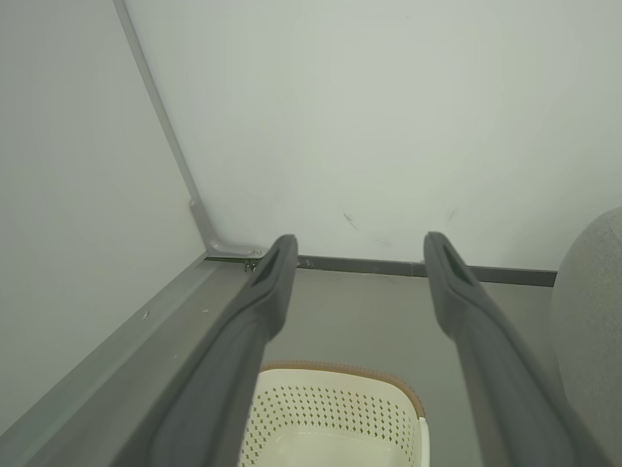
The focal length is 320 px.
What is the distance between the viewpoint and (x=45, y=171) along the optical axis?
2.415 feet

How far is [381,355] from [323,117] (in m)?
0.585

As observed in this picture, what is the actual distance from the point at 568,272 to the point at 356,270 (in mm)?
601

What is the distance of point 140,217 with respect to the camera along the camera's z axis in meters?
0.945

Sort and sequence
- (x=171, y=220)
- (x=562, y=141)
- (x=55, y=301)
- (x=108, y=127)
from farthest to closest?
(x=171, y=220) → (x=108, y=127) → (x=55, y=301) → (x=562, y=141)

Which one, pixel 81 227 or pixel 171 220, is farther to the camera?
pixel 171 220

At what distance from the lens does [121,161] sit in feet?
2.943

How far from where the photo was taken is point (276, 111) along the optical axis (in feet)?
2.798

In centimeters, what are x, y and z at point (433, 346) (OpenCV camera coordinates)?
(28.2, 26.0, 71.1)

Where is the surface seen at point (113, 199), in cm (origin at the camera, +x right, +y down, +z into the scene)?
(-50.1, -8.5, 87.3)

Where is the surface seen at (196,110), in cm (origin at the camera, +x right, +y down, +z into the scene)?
(-31.5, -33.9, 95.4)

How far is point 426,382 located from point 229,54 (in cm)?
88.3

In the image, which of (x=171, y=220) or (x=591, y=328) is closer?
(x=591, y=328)

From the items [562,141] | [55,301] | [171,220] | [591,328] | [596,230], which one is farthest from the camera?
[171,220]

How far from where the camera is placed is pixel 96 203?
2.733 ft

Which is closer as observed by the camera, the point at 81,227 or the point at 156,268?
the point at 81,227

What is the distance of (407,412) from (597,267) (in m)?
0.331

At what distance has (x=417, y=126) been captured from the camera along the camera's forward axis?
0.725m

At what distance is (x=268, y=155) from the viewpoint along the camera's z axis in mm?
930

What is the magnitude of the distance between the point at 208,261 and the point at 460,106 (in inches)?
36.27

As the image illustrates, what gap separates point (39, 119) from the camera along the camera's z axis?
72.9 centimetres

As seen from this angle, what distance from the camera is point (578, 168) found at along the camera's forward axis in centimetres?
62.9

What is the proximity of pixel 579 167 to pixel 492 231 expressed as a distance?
224 millimetres
